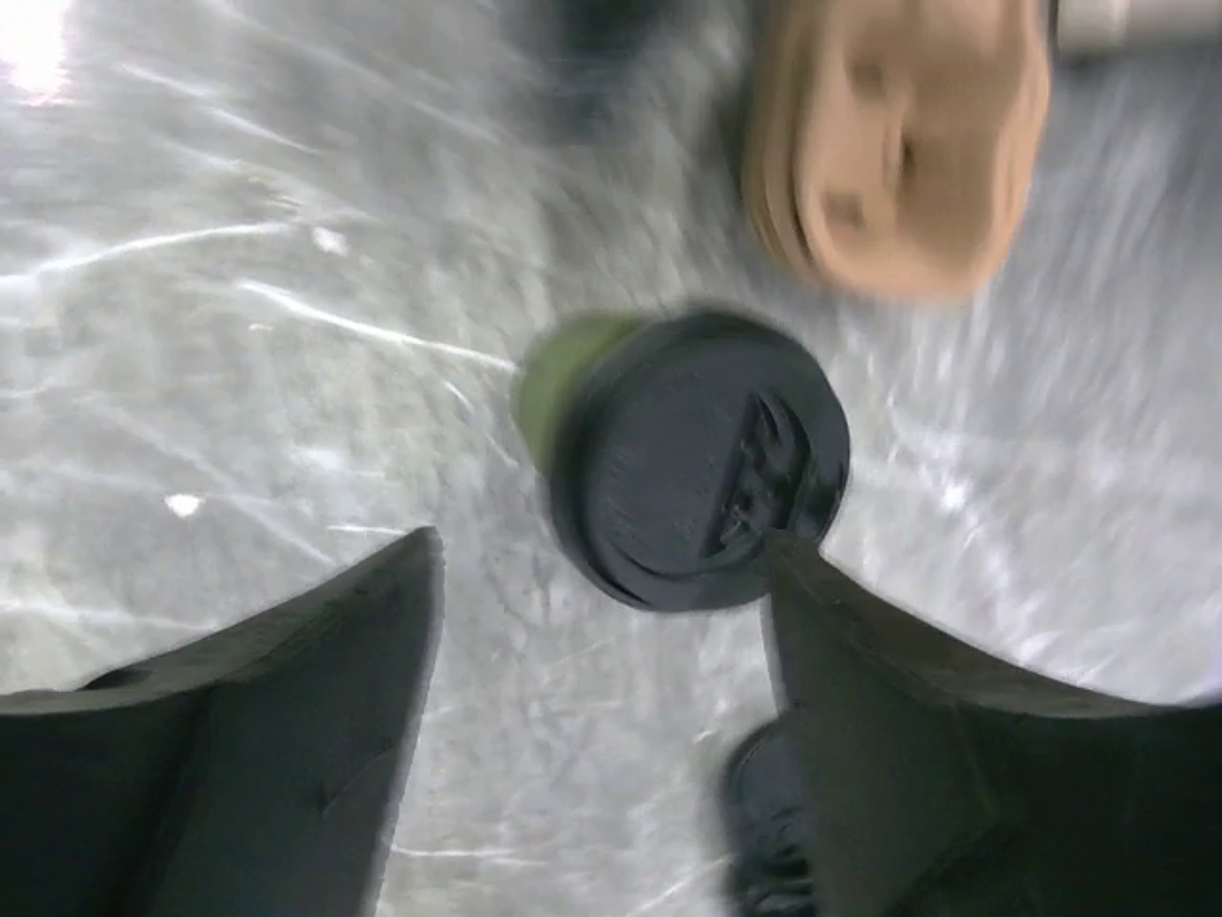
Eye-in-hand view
**To pick up the takeout coffee at <692, 459>, how wide is it across?**
My estimate is 89 mm.

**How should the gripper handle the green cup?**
Grip it gently around its sides and keep it upright, so it isn't crushed and the lid doesn't come off.

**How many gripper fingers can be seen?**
Two fingers

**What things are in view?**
A green cup with a black lid, a tan molded object, another black lidded item partly hidden by the gripper, and parts of other objects at the top edge, all on a grey marbled surface.

